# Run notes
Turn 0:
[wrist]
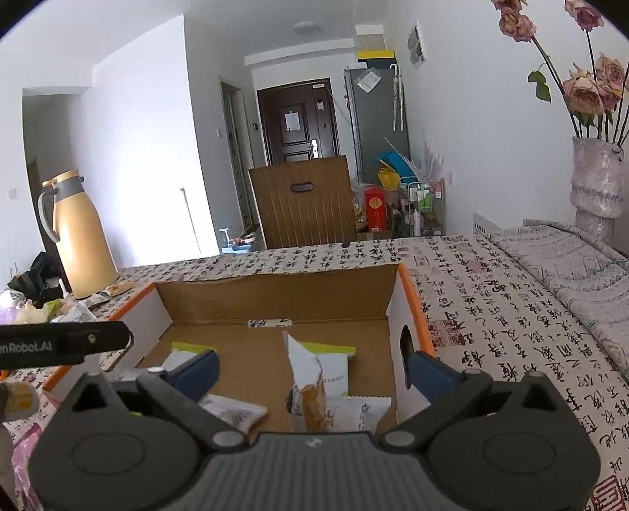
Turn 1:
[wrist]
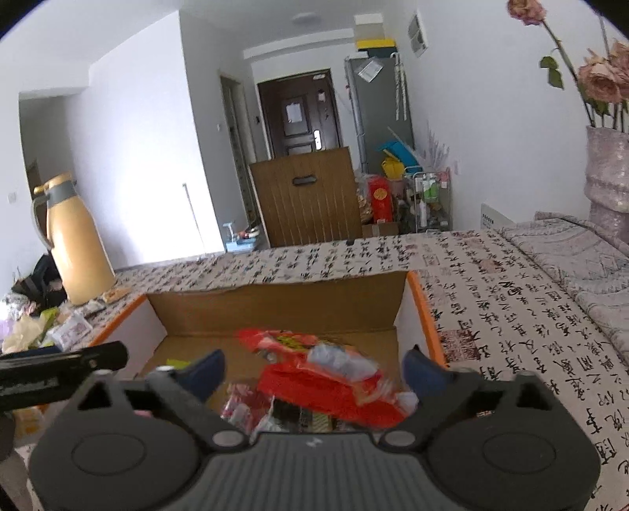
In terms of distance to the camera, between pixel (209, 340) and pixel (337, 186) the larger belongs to pixel (337, 186).
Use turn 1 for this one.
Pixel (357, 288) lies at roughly 289 millimetres from the camera.
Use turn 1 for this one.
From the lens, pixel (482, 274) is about 376 millimetres away.
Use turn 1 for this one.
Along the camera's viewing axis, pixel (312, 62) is 3536 millimetres out.
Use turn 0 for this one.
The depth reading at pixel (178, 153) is 2375 millimetres.
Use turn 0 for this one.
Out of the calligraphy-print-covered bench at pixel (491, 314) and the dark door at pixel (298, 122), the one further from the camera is the dark door.
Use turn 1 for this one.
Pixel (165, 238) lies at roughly 2798 millimetres from the camera.
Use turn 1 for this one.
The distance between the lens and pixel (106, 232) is 2830 millimetres.
